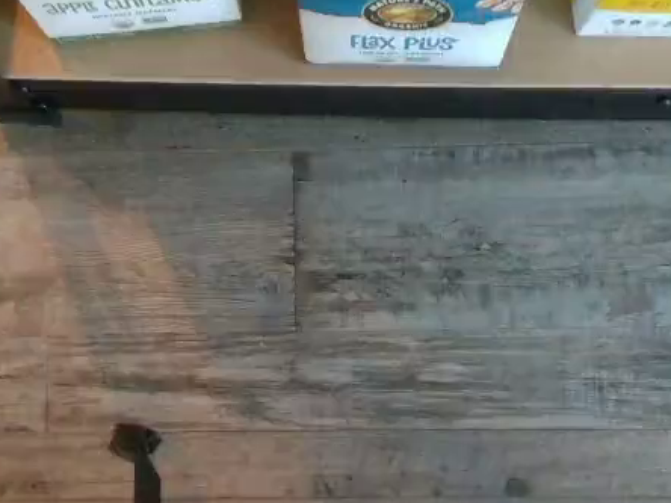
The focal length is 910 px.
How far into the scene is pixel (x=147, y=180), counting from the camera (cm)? approx. 67.0 cm
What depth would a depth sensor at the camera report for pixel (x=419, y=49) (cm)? approx. 55.3 cm
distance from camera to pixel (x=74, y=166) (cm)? approx. 67.3 cm
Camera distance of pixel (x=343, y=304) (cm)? approx. 65.0 cm
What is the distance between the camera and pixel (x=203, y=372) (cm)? approx. 64.7 cm
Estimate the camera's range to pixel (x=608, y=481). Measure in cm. approx. 62.7 cm
